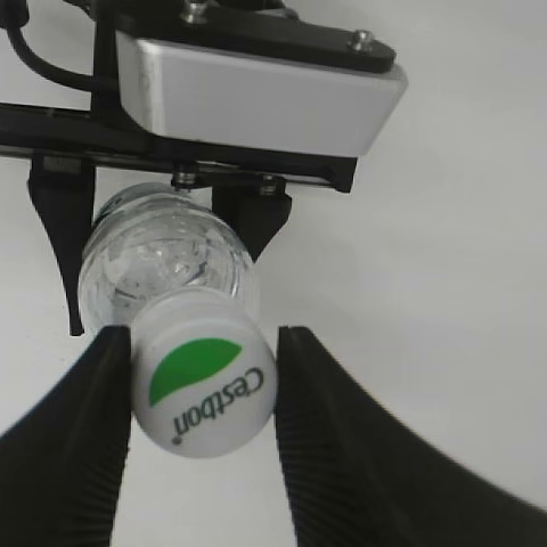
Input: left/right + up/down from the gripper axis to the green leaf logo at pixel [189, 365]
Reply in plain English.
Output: Move the gripper 3 millimetres to the left and 9 millimetres up.
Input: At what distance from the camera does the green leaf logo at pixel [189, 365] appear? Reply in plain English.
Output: That's 108 millimetres.
